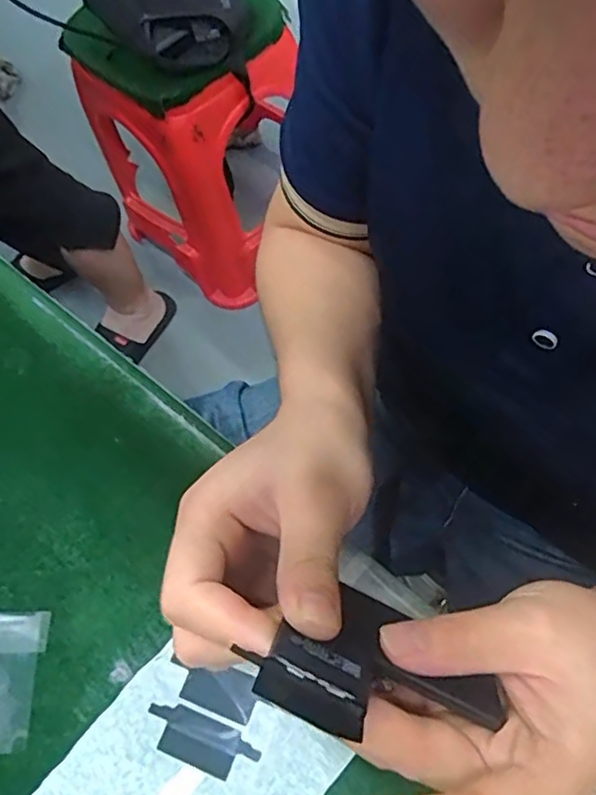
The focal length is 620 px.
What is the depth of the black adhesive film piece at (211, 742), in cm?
25.9
